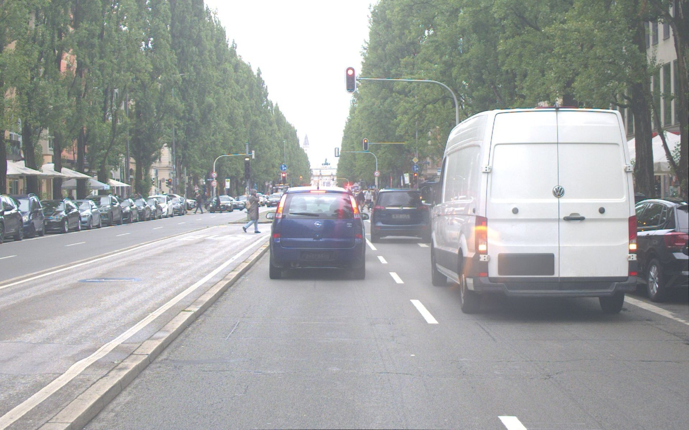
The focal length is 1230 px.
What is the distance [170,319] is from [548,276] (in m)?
4.36

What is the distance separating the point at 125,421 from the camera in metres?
8.30

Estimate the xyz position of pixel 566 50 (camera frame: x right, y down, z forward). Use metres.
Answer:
(6.73, -4.78, 36.82)

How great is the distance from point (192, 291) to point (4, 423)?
9956mm

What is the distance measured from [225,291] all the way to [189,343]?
17.8 ft

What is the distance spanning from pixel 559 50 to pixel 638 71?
5.34 meters

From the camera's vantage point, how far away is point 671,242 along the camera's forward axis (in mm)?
16672

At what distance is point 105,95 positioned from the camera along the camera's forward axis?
7824 cm

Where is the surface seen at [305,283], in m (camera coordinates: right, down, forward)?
(-0.61, 1.20, 20.26)

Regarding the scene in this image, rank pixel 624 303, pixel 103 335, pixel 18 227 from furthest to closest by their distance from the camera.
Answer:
1. pixel 18 227
2. pixel 624 303
3. pixel 103 335

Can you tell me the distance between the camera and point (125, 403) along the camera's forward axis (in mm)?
8823

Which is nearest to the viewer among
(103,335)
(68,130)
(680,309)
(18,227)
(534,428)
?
(534,428)

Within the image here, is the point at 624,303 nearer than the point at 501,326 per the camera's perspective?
No

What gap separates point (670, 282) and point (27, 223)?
102 feet

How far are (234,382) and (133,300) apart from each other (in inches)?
260

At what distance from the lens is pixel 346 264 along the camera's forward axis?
21.5 meters

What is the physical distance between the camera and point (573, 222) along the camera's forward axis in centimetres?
1425

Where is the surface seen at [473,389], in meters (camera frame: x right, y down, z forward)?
(1.02, 1.38, 9.54)

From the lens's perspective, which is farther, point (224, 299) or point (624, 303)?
point (224, 299)

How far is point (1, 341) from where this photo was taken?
11.7 meters

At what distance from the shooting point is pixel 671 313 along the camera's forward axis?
1552 centimetres

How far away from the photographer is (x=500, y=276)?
46.2ft

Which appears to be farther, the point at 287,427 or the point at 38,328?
the point at 38,328
